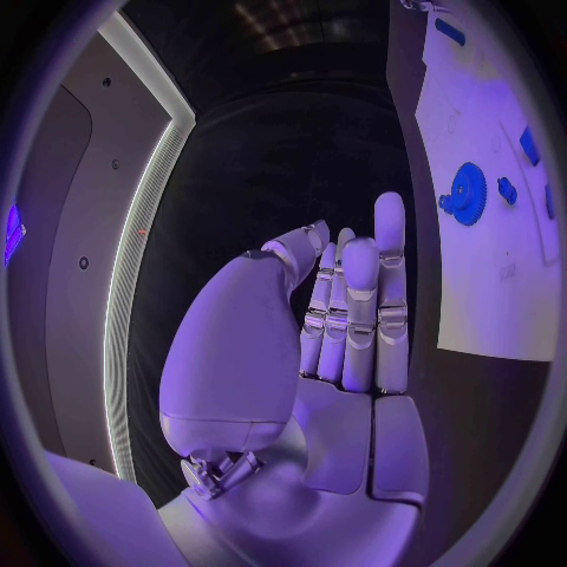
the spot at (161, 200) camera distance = 1026 mm.
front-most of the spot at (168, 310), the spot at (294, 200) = The spot at (294, 200).
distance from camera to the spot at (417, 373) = 219 mm.
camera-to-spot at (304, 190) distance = 690 mm.
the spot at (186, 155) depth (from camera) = 1020 mm.
